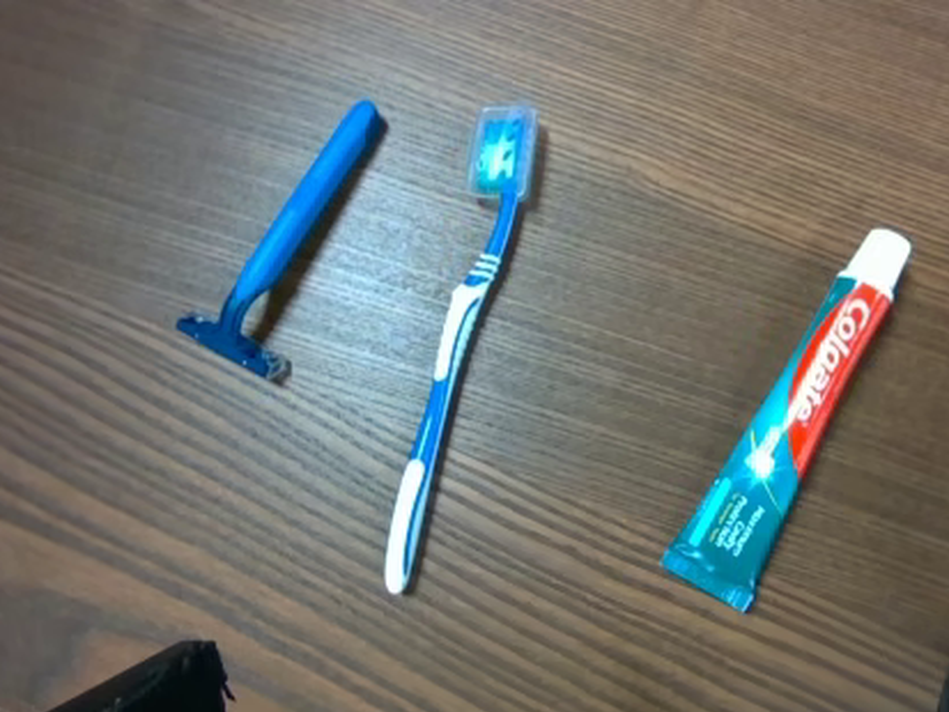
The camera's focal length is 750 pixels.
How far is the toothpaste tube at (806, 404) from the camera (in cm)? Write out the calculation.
Actual size ~ 14.3 cm
Opposite edges: (703, 587), (902, 238)
Size in the image = sqrt((902 - 703)**2 + (587 - 238)**2) = 402 px
Distance from the camera = focal length * actual size / size in the image = 750 * 14.3 / 402 = 26.7 cm
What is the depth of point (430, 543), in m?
0.279
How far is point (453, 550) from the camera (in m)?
0.278
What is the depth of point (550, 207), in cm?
29.0
